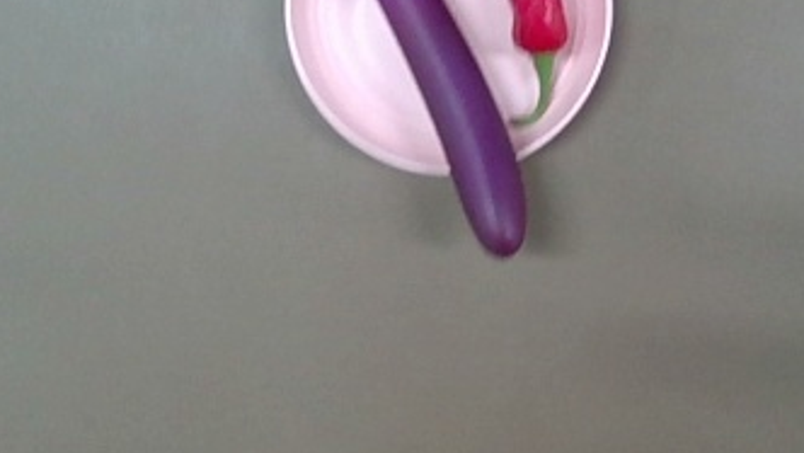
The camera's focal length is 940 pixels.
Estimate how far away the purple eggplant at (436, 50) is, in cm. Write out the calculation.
Actual span ≈ 3.7 cm
Opposite edges: (406, 64), (464, 39)
Apparent span = √((464 − 406)² + (64 − 39)²) = 63 px
Depth = focal length × actual span / apparent span = 940 × 3.7 / 63 = 55.2 cm
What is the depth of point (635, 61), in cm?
59.9
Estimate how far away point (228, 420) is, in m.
0.624
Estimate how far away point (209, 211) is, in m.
0.607
